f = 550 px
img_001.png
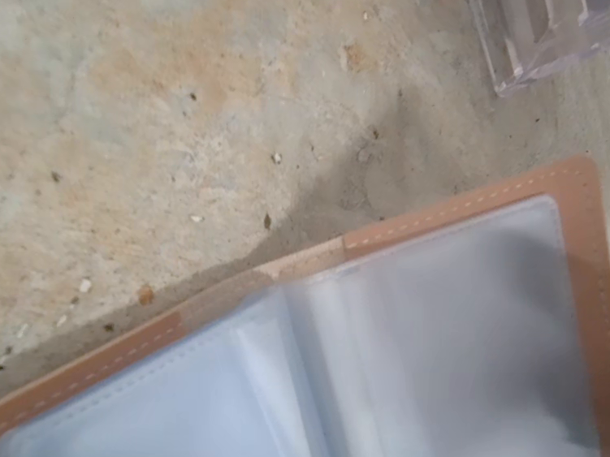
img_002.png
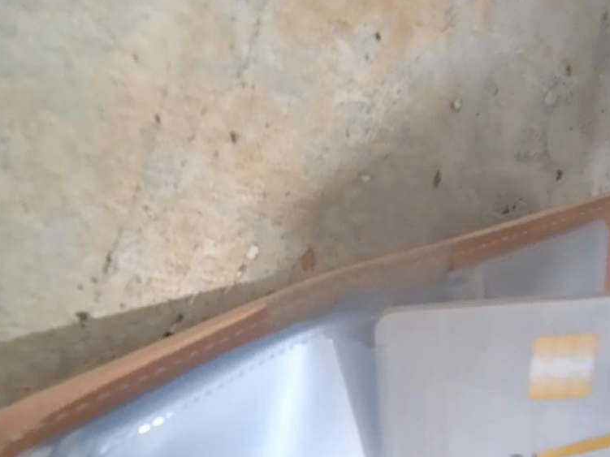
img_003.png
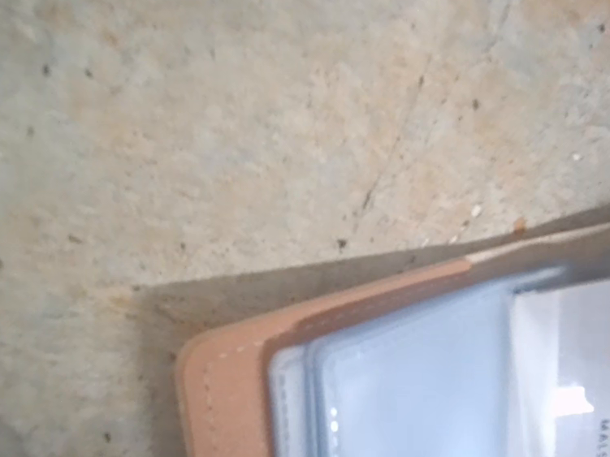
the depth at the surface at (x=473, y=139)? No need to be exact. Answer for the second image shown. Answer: 13 centimetres.
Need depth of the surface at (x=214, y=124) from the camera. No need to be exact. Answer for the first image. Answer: 12 centimetres.
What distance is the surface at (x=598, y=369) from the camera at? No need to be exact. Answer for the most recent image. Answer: 12 centimetres.
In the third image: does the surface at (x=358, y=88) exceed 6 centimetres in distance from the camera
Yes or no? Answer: Yes.
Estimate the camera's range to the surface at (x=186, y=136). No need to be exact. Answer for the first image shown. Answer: 11 centimetres.
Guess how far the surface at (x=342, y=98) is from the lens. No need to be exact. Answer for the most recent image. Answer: 9 centimetres.
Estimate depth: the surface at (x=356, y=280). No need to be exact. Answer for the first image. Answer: 13 centimetres.
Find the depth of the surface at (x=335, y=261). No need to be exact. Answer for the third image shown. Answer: 9 centimetres.
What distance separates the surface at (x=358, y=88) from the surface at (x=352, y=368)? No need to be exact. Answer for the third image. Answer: 4 centimetres.
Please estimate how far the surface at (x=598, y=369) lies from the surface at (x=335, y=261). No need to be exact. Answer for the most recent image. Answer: 7 centimetres.
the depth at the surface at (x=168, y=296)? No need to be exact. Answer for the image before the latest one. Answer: 8 centimetres.
